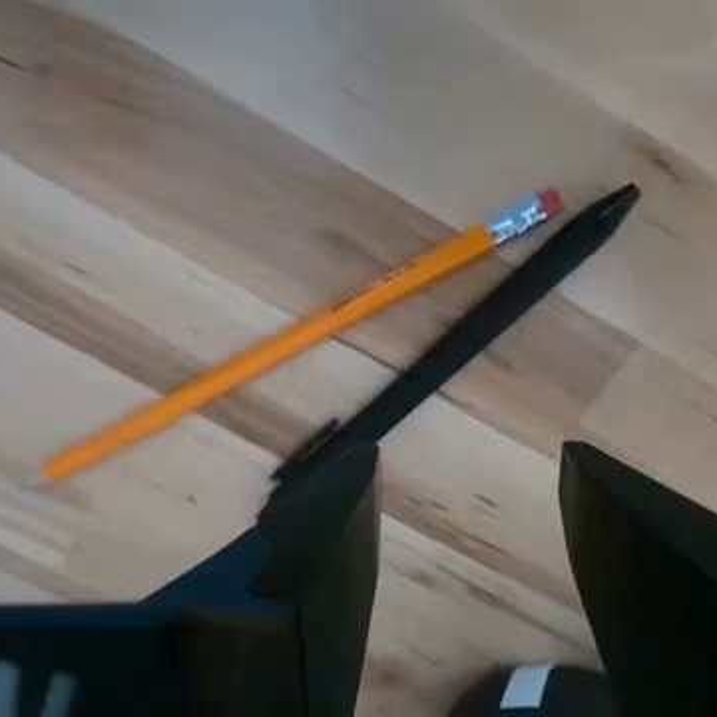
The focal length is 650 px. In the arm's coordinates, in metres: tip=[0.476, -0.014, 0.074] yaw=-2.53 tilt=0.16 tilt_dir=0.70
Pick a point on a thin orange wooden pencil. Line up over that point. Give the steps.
Thin orange wooden pencil: pixel (273, 349)
Where the gripper would land: (499, 334)
Offset right in the picture ≈ -0.063 m
Offset up in the picture ≈ -0.007 m
Picture right, in the arm's axes = (cos(yaw), sin(yaw)) = (cos(-2.53), sin(-2.53)) = (-0.819, -0.574)
Picture up, in the arm's axes = (-sin(yaw), cos(yaw)) = (0.574, -0.819)
Move = offset right × picture right + offset up × picture up = -0.063 × (-0.819, -0.574) + (-0.007) × (0.574, -0.819) = (0.048, 0.042) m
Target = tip + move = (0.476, -0.014) + (0.048, 0.042) = (0.524, 0.028) m
Length of the move = √(0.048² + 0.042²) = 0.064 m
Lined up already (within 0.02 m)? 0.064 ≥ 0.02, so no
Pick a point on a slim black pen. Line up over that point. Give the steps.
Slim black pen: pixel (453, 341)
Where the gripper would land: (499, 334)
Offset right in the picture ≈ -0.013 m
Offset up in the picture ≈ -0.002 m
Picture right, in the arm's axes = (cos(yaw), sin(yaw)) = (cos(-2.53), sin(-2.53)) = (-0.819, -0.574)
Picture up, in the arm's axes = (-sin(yaw), cos(yaw)) = (0.574, -0.819)
Move = offset right × picture right + offset up × picture up = -0.013 × (-0.819, -0.574) + (-0.002) × (0.574, -0.819) = (0.009, 0.009) m
Target = tip + move = (0.476, -0.014) + (0.009, 0.009) = (0.485, -0.005) m
Length of the move = √(0.009² + 0.009²) = 0.013 m
Lined up already (within 0.02 m)? 0.013 < 0.02, so yes
